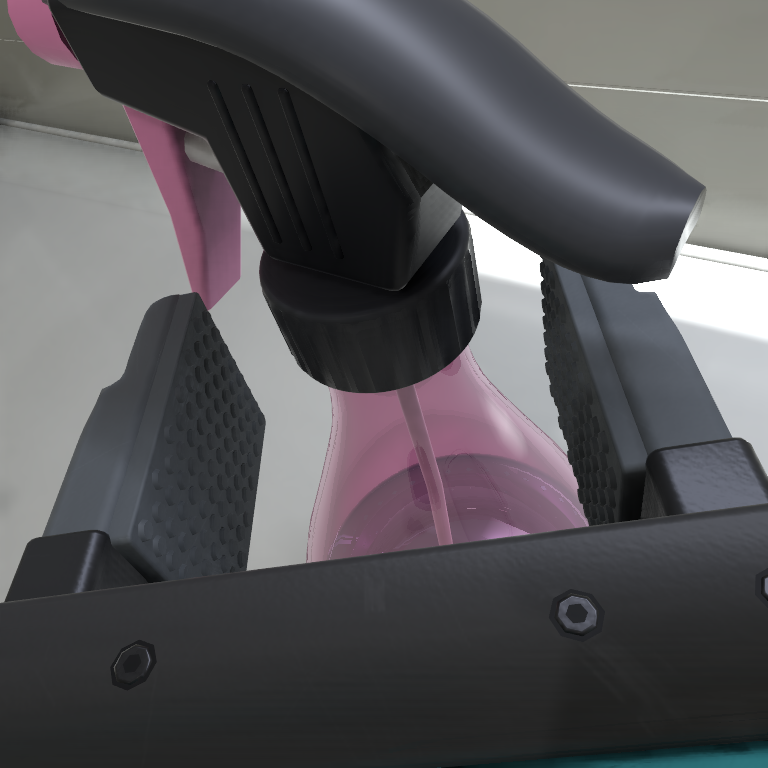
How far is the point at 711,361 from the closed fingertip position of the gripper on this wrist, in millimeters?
206

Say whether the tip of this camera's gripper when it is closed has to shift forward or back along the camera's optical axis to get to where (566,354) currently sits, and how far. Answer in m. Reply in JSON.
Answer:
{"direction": "back", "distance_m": 0.028}

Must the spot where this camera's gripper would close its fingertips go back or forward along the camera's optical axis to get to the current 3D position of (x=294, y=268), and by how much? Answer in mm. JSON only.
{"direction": "back", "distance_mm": 22}

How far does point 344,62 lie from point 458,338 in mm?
50

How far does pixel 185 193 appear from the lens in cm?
11.6

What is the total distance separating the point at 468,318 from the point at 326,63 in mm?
50

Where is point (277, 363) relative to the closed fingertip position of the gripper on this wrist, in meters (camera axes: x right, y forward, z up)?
(-0.055, 0.208, 0.001)

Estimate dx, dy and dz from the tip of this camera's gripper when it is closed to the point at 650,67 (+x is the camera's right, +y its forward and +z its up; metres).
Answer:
(0.109, 0.142, 0.120)

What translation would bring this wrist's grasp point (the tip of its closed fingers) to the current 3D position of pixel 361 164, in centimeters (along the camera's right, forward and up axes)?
(-0.3, -5.0, 1.7)

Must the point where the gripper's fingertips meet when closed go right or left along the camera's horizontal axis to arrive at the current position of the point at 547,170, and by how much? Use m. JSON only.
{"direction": "right", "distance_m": 0.018}

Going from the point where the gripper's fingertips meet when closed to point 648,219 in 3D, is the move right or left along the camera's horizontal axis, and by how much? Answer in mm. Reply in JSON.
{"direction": "right", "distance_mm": 28}

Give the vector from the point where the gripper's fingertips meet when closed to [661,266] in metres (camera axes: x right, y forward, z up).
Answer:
(0.030, -0.059, 0.003)

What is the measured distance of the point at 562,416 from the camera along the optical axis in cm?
12.1

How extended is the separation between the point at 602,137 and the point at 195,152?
65mm

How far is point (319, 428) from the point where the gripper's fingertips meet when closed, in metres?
0.180

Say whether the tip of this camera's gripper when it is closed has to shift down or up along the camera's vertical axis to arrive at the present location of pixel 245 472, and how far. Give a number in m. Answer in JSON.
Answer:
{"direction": "down", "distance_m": 0.027}

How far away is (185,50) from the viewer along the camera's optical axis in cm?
8.3

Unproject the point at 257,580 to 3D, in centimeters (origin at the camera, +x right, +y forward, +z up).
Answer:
(-1.3, 6.9, -2.1)

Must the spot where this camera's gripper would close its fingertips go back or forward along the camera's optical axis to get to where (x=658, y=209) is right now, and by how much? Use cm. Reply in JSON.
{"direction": "back", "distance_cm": 5.9}

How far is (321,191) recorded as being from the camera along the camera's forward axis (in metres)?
0.089
